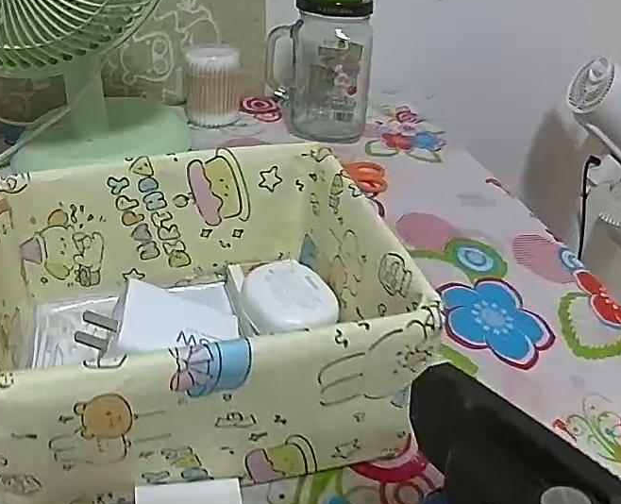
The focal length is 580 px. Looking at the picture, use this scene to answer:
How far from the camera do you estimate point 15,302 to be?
0.283m

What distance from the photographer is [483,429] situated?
90 millimetres

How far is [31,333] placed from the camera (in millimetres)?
299

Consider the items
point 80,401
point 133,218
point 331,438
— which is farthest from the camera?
point 133,218

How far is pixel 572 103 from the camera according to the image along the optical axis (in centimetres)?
71.9

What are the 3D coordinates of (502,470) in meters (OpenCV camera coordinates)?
(0.030, 0.031, 0.079)

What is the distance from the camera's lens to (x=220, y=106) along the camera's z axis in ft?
1.891

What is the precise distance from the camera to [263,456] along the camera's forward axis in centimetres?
23.5

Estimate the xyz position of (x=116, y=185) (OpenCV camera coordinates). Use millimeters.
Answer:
(-104, -37, 301)

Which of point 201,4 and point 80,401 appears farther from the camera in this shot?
point 201,4

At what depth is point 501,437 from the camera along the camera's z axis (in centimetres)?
8.6

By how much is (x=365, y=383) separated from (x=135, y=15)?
1.023 ft

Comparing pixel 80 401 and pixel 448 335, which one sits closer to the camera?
pixel 80 401

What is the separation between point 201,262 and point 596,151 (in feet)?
2.111

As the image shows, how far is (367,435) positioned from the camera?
0.250 meters

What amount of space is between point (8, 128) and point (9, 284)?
1.184 feet

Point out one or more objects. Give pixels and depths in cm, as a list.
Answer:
- glossy white charger [170,317]: 24.7 cm
- rounded white case [288,298]: 29.2 cm

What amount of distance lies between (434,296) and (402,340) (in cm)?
2.4
